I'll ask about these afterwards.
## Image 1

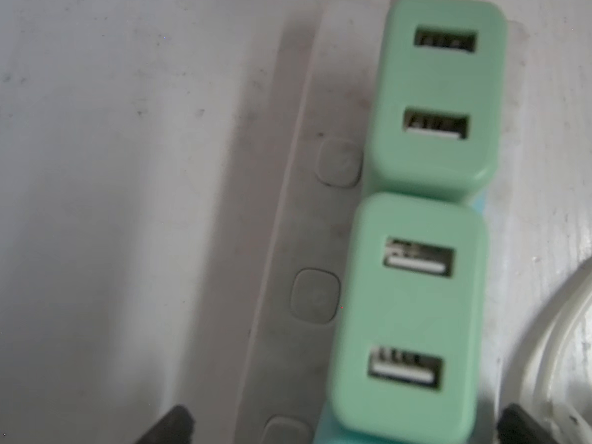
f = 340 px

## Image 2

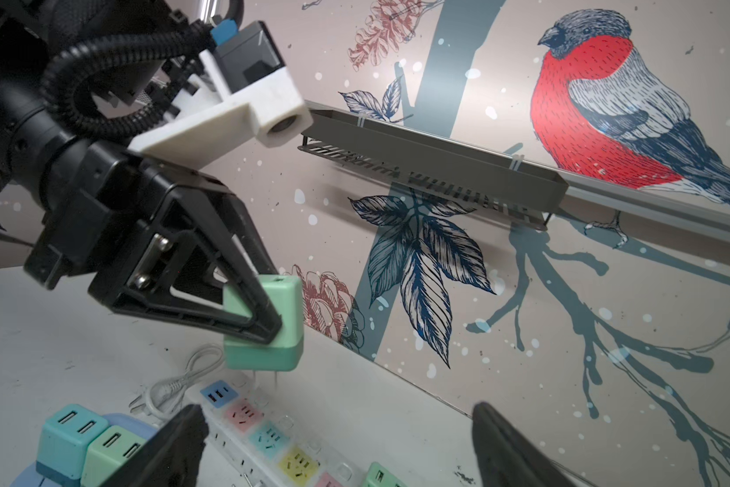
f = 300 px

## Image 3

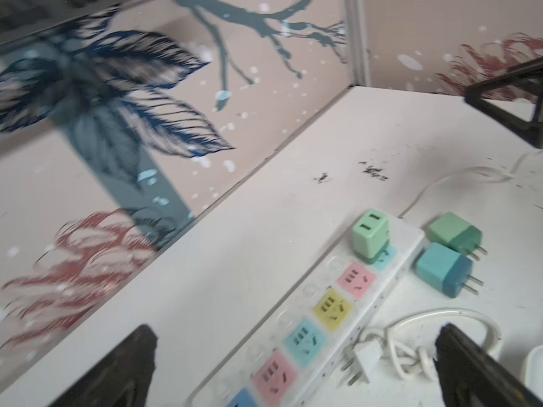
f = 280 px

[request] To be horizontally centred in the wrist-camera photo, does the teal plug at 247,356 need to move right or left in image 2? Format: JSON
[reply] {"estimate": "right"}
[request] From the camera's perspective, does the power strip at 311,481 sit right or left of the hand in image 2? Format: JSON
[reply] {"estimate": "left"}
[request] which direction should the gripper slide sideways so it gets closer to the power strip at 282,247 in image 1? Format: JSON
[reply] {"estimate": "left"}
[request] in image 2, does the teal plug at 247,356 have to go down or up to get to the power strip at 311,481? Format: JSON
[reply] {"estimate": "down"}
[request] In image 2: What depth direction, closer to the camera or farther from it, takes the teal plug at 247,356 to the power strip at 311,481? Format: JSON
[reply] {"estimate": "farther"}
